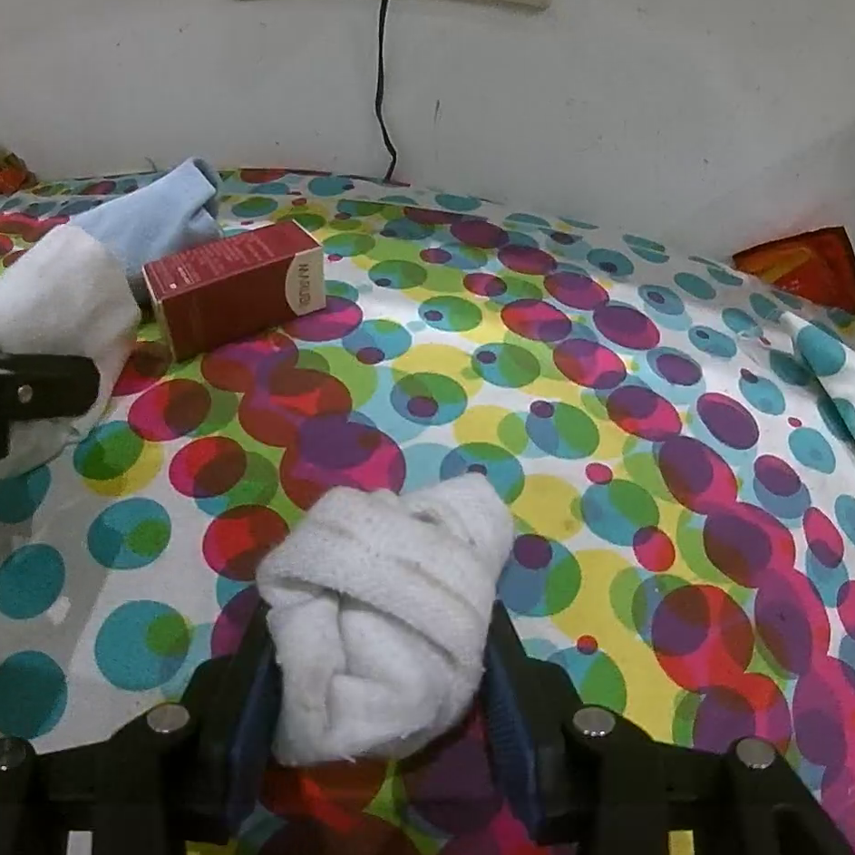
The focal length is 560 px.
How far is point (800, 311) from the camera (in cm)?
23.7
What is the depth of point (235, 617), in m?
0.130
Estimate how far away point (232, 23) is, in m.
0.233
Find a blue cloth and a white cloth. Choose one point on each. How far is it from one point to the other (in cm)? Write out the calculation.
Blue cloth: pixel (167, 218), depth ≈ 18.3 cm
White cloth: pixel (378, 590), depth ≈ 9.8 cm
Difference across the image ≈ 13.9 cm
Depth difference = 18.3 − 9.8 = 8.5 cm
Total distance = √(difference across the image² + depth difference²) = √(13.9² + 8.5²) = 16.3 cm
